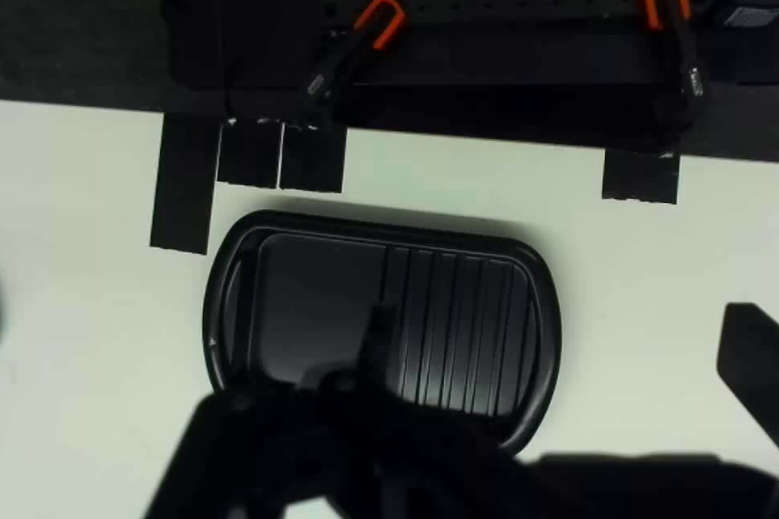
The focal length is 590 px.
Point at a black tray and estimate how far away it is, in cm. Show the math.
Location: (306, 269)
Edge pixels: (209, 282), (559, 355)
Apparent span = sqrt((559 - 209)**2 + (355 - 282)**2) = 358 px
Actual span ~ 26.1 cm
Depth = focal length * actual span / apparent span = 590 * 26.1 / 358 = 43.0 cm
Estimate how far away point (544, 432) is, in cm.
42.5
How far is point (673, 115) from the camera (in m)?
0.45
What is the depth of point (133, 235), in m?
0.48
